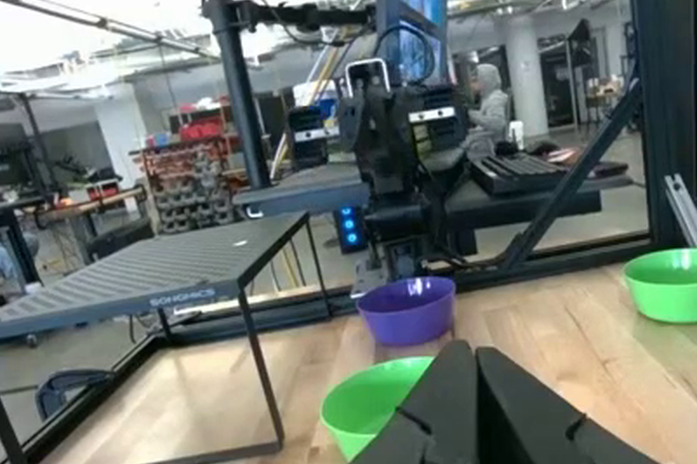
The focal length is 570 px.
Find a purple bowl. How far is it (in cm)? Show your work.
Location: (407, 320)
Edges: (363, 317), (453, 306)
Size in the image = sqrt((453 - 363)^2 + (317 - 306)^2) = 91 px
Physical size: about 10.0 cm
Distance from the camera = focal length * physical size / size in the image = 570 * 10.0 / 91 = 62.6 cm
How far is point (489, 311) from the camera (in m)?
0.664
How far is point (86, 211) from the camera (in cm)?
375.4
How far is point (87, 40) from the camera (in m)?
4.140
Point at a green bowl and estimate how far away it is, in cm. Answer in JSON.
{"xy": [670, 271], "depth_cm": 63.3}
